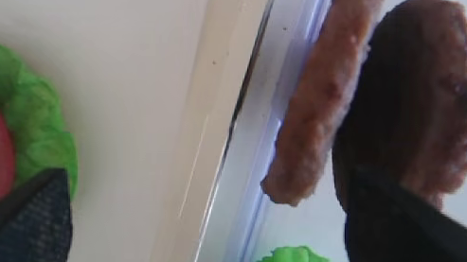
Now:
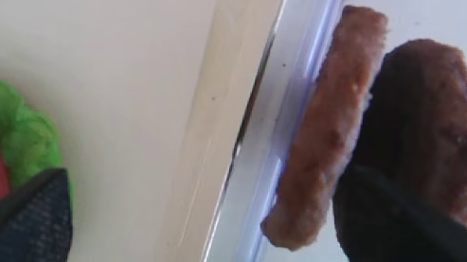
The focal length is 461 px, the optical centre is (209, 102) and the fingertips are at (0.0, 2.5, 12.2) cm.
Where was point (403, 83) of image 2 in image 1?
[402, 40]
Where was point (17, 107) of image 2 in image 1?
[19, 71]
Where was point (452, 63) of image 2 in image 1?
[452, 16]
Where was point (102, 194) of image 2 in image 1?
[105, 158]
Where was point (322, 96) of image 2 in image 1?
[321, 49]
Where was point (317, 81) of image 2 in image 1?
[317, 40]
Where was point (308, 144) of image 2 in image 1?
[306, 97]
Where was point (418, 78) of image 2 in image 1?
[417, 32]
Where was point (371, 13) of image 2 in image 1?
out of view
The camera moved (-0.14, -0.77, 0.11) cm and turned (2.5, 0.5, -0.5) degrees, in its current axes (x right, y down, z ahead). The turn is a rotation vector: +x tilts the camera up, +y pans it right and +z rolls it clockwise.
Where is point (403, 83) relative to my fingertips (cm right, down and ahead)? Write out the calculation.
Same point in image 1: (402, 40)
Lens distortion: small
Without the rotation = (402, 40) rotated by (-2.5, -0.5, 0.5) degrees = (397, 62)
Parallax in y = 62 - 83 = -21 px
Pixels from centre = 62 - 102 = -40 px
Depth = (focal length × move down - pixels from centre × move ahead) / parallax = (461 × (-0.77) - (-40) × 0.11) / (-21) = (-354.97 - (-4.4)) / (-21) = -350.57 / (-21) = 16.7 cm
Right of the camera = (x - centre x) × depth / focal length = (403 - 209) × 16.7 / 461 = 7.0 cm
Down from the camera = (y - centre y) × depth / focal length = (83 - 102) × 16.7 / 461 = -0.7 cm
From the fingertips = (right, down, depth) - fingertips = (7.0, -0.7, 16.7) - (0.0, 2.5, 12.2) = (7.0, -3.2, 4.5) cm
Between the fingers? no
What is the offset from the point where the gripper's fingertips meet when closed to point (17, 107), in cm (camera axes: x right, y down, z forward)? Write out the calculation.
Same point in image 1: (19, 71)
Lens distortion: small
Without the rotation = (19, 71) rotated by (-2.5, -0.5, 0.5) degrees = (15, 89)
Parallax in y = 89 - 107 = -18 px
Pixels from centre = 89 - 102 = -13 px
Depth = (focal length × move down - pixels from centre × move ahead) / parallax = (461 × (-0.77) - (-13) × 0.11) / (-18) = (-354.97 - (-1.43)) / (-18) = -353.54 / (-18) = 19.6 cm
Right of the camera = (x - centre x) × depth / focal length = (17 - 209) × 19.6 / 461 = -8.2 cm
Down from the camera = (y - centre y) × depth / focal length = (107 - 102) × 19.6 / 461 = 0.2 cm
From the fingertips = (right, down, depth) - fingertips = (-8.2, 0.2, 19.6) - (0.0, 2.5, 12.2) = (-8.2, -2.3, 7.4) cm
Between the fingers? no
